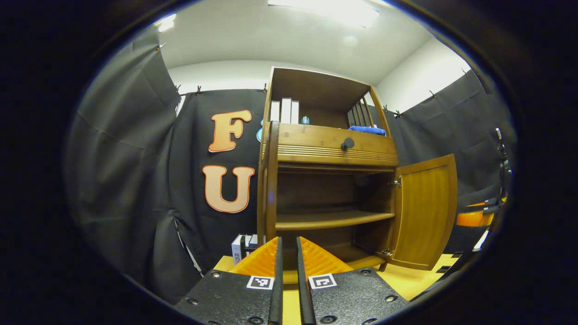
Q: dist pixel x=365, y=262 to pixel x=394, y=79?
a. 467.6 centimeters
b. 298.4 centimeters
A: b
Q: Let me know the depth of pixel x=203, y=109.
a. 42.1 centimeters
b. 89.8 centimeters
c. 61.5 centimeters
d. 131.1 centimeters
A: b
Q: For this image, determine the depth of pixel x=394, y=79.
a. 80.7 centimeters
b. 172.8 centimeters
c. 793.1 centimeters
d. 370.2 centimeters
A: b
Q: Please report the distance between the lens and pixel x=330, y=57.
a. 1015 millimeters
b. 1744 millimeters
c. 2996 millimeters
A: b
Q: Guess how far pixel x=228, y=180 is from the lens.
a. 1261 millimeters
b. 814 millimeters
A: b
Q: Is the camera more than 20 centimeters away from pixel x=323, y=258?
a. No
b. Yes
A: a
